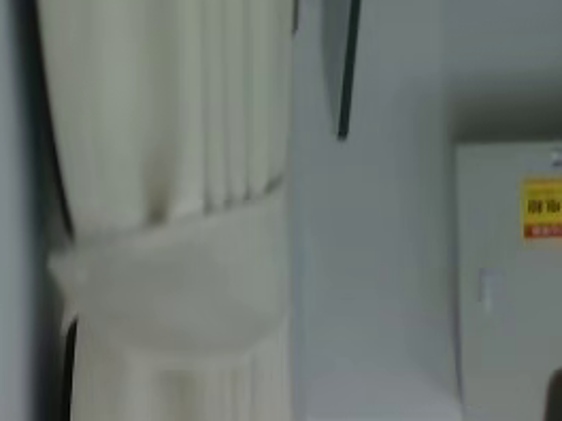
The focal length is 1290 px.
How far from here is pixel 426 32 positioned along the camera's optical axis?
10.929ft

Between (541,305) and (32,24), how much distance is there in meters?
2.604

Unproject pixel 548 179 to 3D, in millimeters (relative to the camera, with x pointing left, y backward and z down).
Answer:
(-660, -3310, -80)

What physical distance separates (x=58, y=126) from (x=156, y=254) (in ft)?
0.374

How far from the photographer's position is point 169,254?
3.006 feet

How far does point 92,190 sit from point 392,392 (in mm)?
2627

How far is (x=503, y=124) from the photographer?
334.6 centimetres

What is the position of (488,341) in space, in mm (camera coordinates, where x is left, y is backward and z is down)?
(-519, -3381, 327)

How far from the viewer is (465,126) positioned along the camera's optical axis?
3354 mm

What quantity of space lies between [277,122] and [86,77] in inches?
6.15

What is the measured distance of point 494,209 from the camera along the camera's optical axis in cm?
333.3

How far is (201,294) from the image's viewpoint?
0.927 metres

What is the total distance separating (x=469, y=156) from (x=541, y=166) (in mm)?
176

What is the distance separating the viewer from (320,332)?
3454mm

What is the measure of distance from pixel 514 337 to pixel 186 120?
2.595 m

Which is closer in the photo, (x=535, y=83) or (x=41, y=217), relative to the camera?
(x=41, y=217)

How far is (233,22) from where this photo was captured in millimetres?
901

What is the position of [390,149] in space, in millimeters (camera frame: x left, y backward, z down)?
(-282, -3377, -158)

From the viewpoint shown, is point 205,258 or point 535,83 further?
point 535,83

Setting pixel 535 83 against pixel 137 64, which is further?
pixel 535 83

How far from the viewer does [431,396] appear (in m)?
3.446
